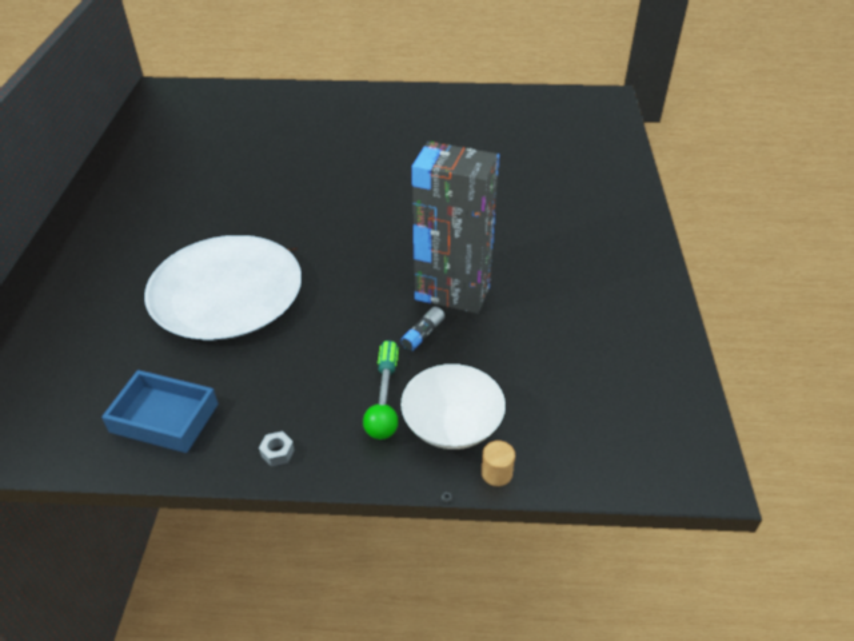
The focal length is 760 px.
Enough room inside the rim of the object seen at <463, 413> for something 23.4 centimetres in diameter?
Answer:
No.
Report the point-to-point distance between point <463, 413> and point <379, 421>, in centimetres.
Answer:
10.9 centimetres.
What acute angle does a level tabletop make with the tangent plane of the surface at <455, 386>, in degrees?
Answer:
54 deg.
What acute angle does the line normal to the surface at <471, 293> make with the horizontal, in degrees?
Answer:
1 deg.
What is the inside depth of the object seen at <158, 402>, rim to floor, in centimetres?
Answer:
2.4 centimetres.
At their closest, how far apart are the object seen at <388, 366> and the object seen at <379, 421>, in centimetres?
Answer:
0.5 centimetres.
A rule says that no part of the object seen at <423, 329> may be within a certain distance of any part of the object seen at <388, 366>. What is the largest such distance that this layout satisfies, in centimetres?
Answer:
1.0 centimetres.
